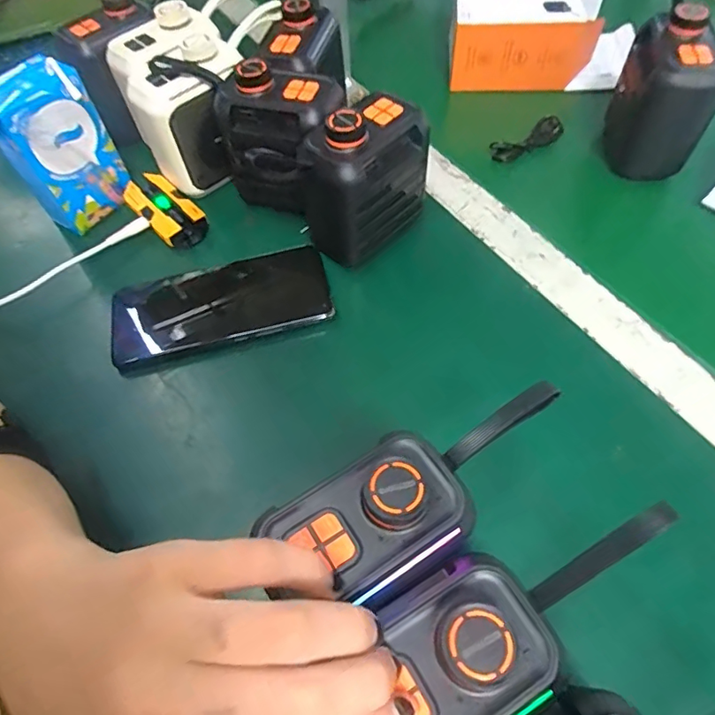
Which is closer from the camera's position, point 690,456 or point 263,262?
point 690,456

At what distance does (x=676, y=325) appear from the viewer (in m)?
0.483

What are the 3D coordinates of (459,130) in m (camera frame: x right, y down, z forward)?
(0.101, -0.227, 0.509)

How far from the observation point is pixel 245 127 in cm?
36.5

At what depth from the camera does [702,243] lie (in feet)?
1.498

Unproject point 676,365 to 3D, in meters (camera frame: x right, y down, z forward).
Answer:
(0.205, 0.005, 0.323)

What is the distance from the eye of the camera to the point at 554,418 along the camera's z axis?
31.4cm

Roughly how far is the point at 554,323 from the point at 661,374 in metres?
0.072

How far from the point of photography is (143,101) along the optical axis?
37.1 centimetres

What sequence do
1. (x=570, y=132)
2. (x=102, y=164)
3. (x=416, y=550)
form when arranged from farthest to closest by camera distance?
(x=570, y=132), (x=102, y=164), (x=416, y=550)

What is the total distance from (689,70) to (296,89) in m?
0.275

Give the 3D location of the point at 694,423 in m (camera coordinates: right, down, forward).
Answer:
(0.204, 0.040, 0.303)

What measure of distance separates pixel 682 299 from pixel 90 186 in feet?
1.749

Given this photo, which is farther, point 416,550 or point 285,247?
point 285,247

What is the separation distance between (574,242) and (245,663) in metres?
0.510

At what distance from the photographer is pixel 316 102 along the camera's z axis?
13.40 inches

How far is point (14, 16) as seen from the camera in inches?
23.58

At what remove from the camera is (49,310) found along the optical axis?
375 millimetres

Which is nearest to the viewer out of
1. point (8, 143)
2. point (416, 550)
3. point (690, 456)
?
point (416, 550)

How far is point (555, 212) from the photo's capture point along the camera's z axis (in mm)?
519

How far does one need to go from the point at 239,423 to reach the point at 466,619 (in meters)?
0.201

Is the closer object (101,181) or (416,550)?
(416,550)

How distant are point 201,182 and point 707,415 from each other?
403mm
